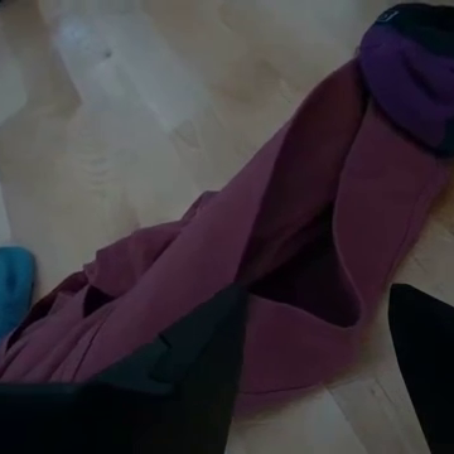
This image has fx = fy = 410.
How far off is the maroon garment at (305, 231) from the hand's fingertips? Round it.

7 cm

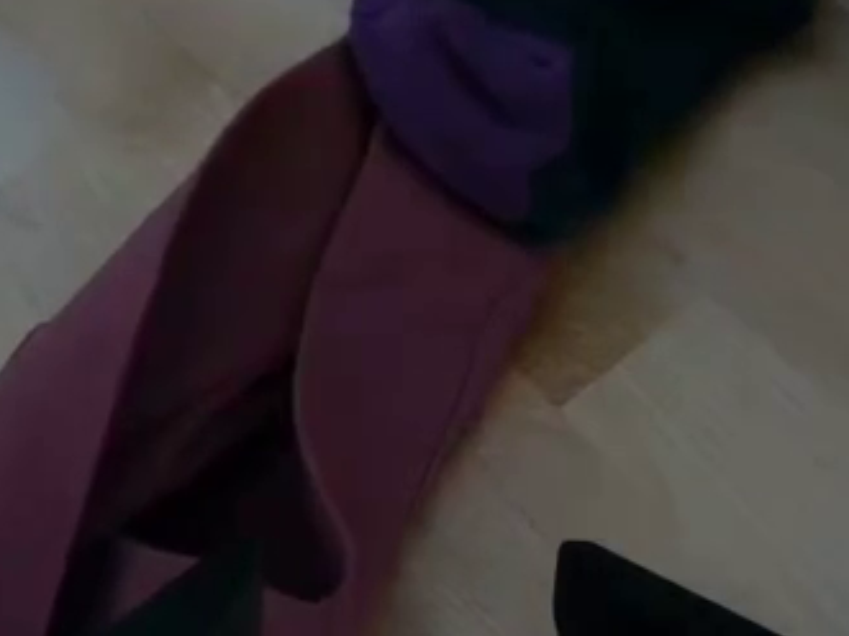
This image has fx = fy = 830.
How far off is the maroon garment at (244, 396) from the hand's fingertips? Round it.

7 cm

